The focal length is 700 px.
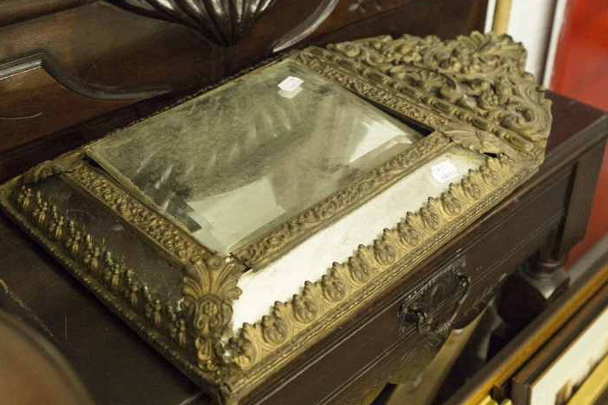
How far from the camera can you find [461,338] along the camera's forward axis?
4.70 feet

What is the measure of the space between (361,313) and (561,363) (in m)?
0.49

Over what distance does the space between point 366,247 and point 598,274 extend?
659 mm

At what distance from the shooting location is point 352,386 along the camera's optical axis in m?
0.83

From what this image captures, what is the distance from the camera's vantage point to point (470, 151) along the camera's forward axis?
0.88 metres

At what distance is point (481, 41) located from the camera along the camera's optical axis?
3.69 ft

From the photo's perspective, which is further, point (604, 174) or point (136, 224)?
point (604, 174)

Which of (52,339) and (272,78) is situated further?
(272,78)

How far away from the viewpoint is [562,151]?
976 mm

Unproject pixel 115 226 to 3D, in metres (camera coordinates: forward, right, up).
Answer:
(0.76, -0.20, -0.02)

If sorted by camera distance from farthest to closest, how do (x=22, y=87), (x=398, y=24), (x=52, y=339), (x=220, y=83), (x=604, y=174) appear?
(x=604, y=174) → (x=398, y=24) → (x=220, y=83) → (x=22, y=87) → (x=52, y=339)

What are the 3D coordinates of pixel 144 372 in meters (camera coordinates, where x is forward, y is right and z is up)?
(0.68, -0.15, -0.16)

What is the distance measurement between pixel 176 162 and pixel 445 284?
361 mm

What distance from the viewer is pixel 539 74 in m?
1.75

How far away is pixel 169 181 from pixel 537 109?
52cm

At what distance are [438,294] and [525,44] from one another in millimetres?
999

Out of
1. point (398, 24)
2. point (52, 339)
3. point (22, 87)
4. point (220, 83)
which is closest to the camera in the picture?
point (52, 339)

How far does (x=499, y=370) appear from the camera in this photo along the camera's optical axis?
997 mm

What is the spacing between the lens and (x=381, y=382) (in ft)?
2.90

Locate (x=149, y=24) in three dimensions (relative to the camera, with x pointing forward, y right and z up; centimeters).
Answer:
(92, -20, 23)

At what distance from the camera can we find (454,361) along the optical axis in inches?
56.8

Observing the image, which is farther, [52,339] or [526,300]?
[526,300]

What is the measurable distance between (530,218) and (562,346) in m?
0.21
